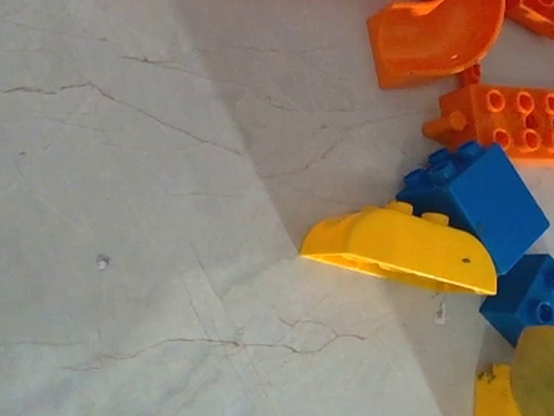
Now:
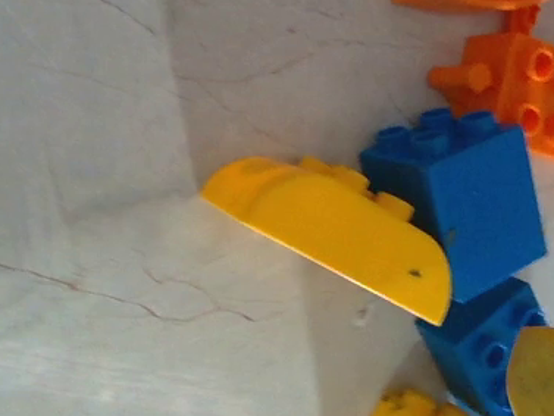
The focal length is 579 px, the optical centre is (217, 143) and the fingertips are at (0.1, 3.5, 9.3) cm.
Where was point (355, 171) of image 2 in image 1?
[401, 202]
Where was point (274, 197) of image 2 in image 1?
[358, 231]
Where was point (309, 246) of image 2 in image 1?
[392, 259]
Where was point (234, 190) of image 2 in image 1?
[327, 238]
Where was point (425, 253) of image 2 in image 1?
[467, 244]
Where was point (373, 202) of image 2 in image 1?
[421, 218]
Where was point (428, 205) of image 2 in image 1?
[457, 211]
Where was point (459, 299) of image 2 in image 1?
[502, 272]
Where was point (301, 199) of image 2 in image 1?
[376, 228]
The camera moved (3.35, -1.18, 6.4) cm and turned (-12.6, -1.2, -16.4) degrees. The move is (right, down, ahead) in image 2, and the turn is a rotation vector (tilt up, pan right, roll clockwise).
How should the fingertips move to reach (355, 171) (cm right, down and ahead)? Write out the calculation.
Same point in image 1: (401, 202)
Lens distortion: small
Without the rotation = (401, 202) rotated by (12.6, 1.2, 16.4) degrees = (407, 127)
Parallax in x = 407 - 355 = 52 px
Pixels from centre = 407 - 217 = 190 px
Depth = (focal length × move right - pixels from centre × move ahead) / parallax = (579 × 3.35 - 190 × 6.4) / 52 = (1939.65 - 1216) / 52 = 723.65 / 52 = 13.9 cm
Right of the camera = (x - centre x) × depth / focal length = (355 - 217) × 13.9 / 579 = 3.3 cm
Down from the camera = (y - centre y) × depth / focal length = (171 - 143) × 13.9 / 579 = 0.7 cm
Offset = (right, down, depth) - fingertips = (3.3, 0.7, 13.9) - (0.1, 3.5, 9.3) = (3.2, -2.8, 4.6) cm
Would closing now pinch that exact spot? no
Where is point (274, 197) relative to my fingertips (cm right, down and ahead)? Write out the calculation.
Same point in image 1: (358, 231)
Lens distortion: small
Without the rotation = (358, 231) rotated by (12.6, 1.2, 16.4) degrees = (356, 142)
Parallax in x = 356 - 274 = 82 px
Pixels from centre = 356 - 217 = 139 px
Depth = (focal length × move right - pixels from centre × move ahead) / parallax = (579 × 3.35 - 139 × 6.4) / 82 = (1939.65 - 889.6) / 82 = 1050.05 / 82 = 12.8 cm
Right of the camera = (x - centre x) × depth / focal length = (274 - 217) × 12.8 / 579 = 1.3 cm
Down from the camera = (y - centre y) × depth / focal length = (197 - 143) × 12.8 / 579 = 1.2 cm
Offset = (right, down, depth) - fingertips = (1.3, 1.2, 12.8) - (0.1, 3.5, 9.3) = (1.2, -2.3, 3.5) cm
Would closing now pinch that exact spot? no
